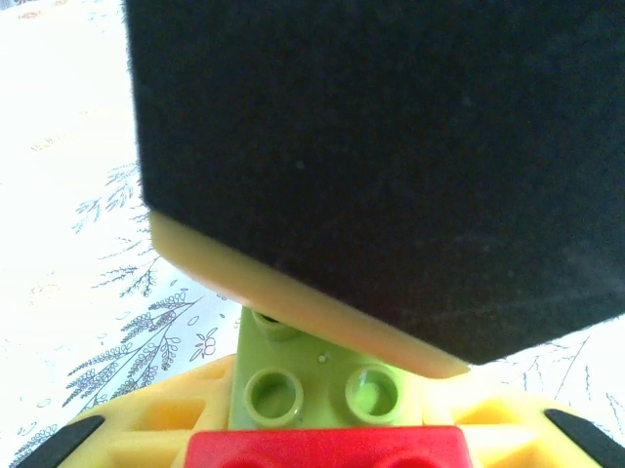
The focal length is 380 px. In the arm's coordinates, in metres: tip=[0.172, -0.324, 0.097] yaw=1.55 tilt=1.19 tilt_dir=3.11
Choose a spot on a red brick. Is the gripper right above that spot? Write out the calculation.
Red brick: at (322, 448)
Going straight down, the gripper lands at: (323, 373)
Gap right in the image: about -0.002 m
Gap up in the image: about -0.023 m
Image right, in the arm's axes = (cos(yaw), sin(yaw)) = (cos(1.55), sin(1.55)) = (0.021, 1.000)
Image up, in the arm's axes = (-sin(yaw), cos(yaw)) = (-1.000, 0.021)
Move = gap right * image right + gap up * image up = -0.002 * (0.021, 1.000) + (-0.023) * (-1.000, 0.021) = (0.023, -0.002) m
Goal = tip + move = (0.172, -0.324) + (0.023, -0.002) = (0.195, -0.326) m
Distance to move = sqrt(0.023^2 + (-0.002)^2) = 0.023 m
Lined up (within 0.02 m)? 0.023 >= 0.02, so no
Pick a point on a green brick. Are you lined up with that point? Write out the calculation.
Green brick: at (317, 385)
Going straight down, the gripper lands at: (323, 373)
Gap right in the image: about -0.002 m
Gap up in the image: about -0.010 m
Image right, in the arm's axes = (cos(yaw), sin(yaw)) = (cos(1.55), sin(1.55)) = (0.021, 1.000)
Image up, in the arm's axes = (-sin(yaw), cos(yaw)) = (-1.000, 0.021)
Move = gap right * image right + gap up * image up = -0.002 * (0.021, 1.000) + (-0.010) * (-1.000, 0.021) = (0.010, -0.002) m
Goal = tip + move = (0.172, -0.324) + (0.010, -0.002) = (0.182, -0.326) m
Distance to move = sqrt(0.010^2 + (-0.002)^2) = 0.010 m
Lined up (within 0.02 m)? 0.010 < 0.02, so yes
